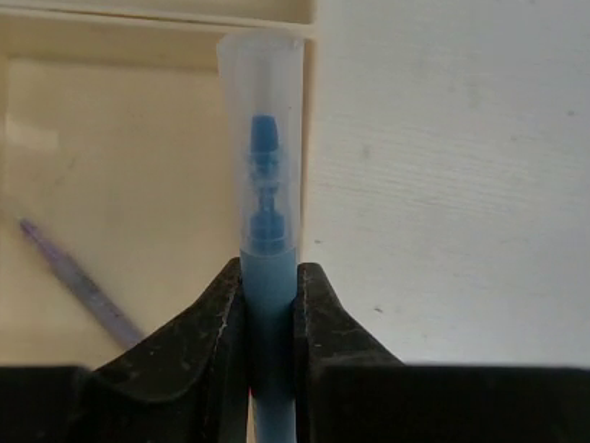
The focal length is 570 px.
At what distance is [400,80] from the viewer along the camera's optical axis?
290 mm

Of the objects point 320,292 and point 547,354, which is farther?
point 547,354

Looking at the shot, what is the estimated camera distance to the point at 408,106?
29.1 centimetres

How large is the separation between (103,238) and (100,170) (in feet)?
0.11

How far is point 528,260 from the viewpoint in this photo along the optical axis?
299mm

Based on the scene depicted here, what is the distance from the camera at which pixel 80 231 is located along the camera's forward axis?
27.8 centimetres

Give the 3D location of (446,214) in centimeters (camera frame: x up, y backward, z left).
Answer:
(0.4, -29.5, -7.9)

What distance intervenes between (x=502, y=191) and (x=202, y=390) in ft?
0.85

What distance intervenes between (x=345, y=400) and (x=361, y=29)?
0.908 ft

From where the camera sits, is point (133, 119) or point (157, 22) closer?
point (157, 22)

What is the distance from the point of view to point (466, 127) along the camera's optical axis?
0.964 ft

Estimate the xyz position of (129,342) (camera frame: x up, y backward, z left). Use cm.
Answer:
(-5.9, -27.7, 8.1)

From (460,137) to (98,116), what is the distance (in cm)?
18.4

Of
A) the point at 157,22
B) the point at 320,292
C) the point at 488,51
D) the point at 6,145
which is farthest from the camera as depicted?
the point at 488,51

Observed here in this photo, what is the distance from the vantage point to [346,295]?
293 mm

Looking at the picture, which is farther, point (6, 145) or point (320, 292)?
point (6, 145)

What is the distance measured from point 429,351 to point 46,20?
23.5cm

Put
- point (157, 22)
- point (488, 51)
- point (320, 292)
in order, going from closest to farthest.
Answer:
point (320, 292), point (157, 22), point (488, 51)

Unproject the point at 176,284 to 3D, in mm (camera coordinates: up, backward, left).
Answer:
(-31, -283, 59)

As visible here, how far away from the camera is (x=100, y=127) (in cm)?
27.6

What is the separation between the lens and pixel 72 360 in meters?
0.28

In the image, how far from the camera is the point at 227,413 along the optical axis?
0.300 feet

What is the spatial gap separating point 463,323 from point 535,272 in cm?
4.8
